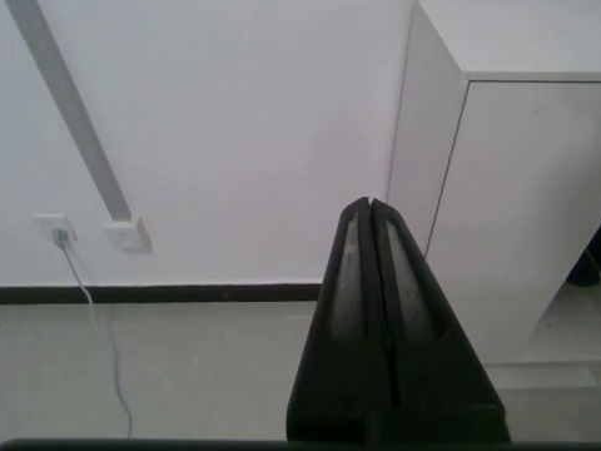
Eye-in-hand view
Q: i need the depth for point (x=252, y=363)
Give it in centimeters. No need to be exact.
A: 104 centimeters, roughly.
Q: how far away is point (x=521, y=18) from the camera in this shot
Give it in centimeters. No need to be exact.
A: 50 centimeters, roughly.
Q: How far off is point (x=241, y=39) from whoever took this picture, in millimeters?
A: About 680 millimeters.
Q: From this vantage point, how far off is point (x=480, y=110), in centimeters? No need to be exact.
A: That's 42 centimeters.
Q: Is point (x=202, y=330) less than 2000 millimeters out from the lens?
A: Yes
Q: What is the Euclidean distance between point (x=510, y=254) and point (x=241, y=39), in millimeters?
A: 546 millimeters
